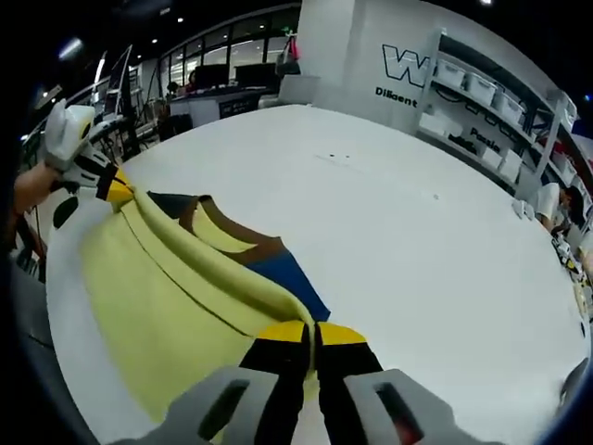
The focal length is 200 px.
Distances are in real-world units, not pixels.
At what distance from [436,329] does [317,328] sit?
13.2cm

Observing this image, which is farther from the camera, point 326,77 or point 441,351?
point 326,77

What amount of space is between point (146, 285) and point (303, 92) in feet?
7.633

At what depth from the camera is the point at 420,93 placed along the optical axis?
5.236ft

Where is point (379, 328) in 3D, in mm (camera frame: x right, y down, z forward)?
(60, 81, 143)

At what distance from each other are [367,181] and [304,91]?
6.893 ft

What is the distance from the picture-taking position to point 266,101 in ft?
5.875

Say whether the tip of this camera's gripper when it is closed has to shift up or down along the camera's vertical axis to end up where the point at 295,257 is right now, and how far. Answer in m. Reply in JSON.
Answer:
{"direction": "up", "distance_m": 0.031}

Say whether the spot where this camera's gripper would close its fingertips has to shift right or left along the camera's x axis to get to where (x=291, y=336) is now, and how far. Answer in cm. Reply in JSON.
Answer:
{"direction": "left", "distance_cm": 1.9}

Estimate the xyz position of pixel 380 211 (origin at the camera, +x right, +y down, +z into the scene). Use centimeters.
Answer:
(10.1, -2.8, 25.9)

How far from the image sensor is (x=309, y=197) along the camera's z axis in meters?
0.263

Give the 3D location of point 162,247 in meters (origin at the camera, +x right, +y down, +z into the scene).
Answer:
(-0.155, 0.016, 0.166)

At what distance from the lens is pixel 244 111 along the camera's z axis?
6.067ft

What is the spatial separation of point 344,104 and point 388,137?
18.45 inches

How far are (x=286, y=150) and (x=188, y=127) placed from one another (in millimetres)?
2228

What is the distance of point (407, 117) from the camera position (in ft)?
6.150

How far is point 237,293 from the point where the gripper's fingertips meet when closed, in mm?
68

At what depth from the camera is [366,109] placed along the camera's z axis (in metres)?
0.859

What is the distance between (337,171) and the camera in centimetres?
33.1

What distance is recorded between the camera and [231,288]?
0.467 ft

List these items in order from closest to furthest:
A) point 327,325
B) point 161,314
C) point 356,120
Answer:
1. point 327,325
2. point 161,314
3. point 356,120

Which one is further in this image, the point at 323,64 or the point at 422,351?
the point at 323,64

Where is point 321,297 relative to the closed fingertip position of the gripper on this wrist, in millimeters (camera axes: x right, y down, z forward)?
(1, 0, 34)

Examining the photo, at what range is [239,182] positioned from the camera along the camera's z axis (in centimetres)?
27.4

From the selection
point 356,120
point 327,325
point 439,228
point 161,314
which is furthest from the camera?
point 356,120

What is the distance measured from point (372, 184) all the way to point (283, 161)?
16.4 cm

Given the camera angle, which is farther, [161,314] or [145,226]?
[145,226]
